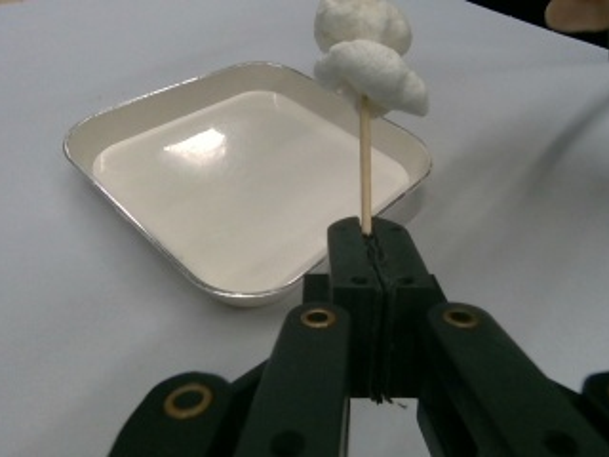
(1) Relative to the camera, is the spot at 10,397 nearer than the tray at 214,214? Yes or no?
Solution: Yes.
